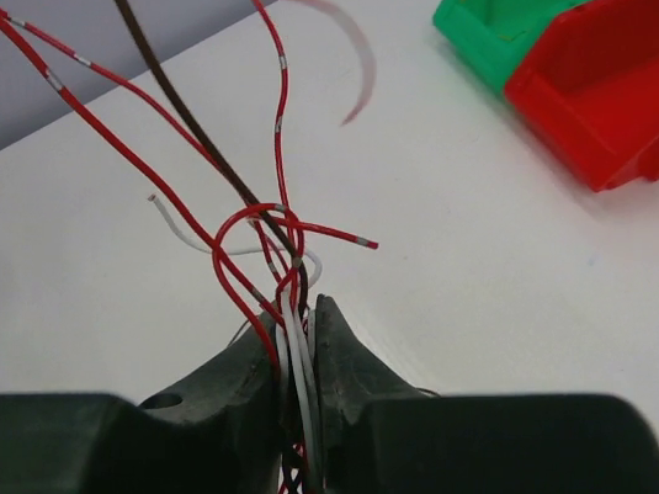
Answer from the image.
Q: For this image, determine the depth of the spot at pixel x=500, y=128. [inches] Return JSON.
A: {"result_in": 16.2}
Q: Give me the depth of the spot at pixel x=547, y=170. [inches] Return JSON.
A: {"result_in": 14.9}
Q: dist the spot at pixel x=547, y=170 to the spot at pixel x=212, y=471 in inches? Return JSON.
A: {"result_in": 15.0}
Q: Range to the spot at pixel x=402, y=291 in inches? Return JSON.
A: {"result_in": 13.7}
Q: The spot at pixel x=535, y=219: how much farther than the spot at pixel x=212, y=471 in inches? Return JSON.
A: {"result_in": 12.0}
